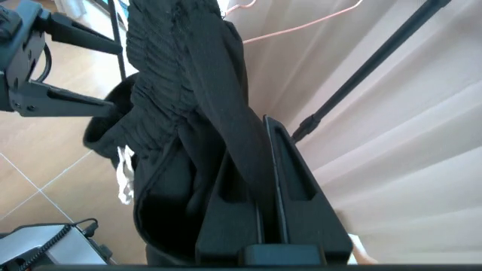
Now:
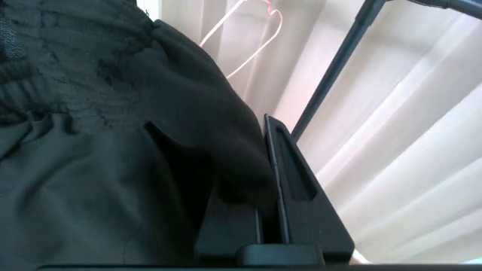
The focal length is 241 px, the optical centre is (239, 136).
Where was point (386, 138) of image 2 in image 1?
[433, 141]
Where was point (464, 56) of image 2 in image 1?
out of view
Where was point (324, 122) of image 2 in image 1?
[372, 104]
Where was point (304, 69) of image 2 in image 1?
[371, 42]
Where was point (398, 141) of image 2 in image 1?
[445, 148]
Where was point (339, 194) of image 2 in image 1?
[362, 181]
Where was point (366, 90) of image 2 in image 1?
[430, 83]
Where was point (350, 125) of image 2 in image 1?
[398, 115]
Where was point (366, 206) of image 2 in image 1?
[384, 202]
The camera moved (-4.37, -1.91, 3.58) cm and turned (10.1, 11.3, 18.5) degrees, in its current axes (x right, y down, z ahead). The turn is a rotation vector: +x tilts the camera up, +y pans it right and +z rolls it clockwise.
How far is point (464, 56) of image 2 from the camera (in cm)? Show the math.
Same point in image 1: out of view, so can't triangulate
Estimated depth ≈ 49.5 cm
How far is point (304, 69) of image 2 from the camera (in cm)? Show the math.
Same point in image 1: (371, 42)
Lens distortion: small
With the camera's turn undone = (371, 42) rotated by (-10.1, -11.3, -18.5) degrees = (285, 68)
Shift in x = 285 − 304 = -19 px
Pixels from centre = 285 − 239 = 46 px
Depth = (focal length × move right − pixels from centre × move ahead) / shift = (241 × (-4.37) − 46 × 3.58) / (-19) = (-1053.17 − 164.68) / (-19) = -1217.85 / (-19) = 64.1 cm
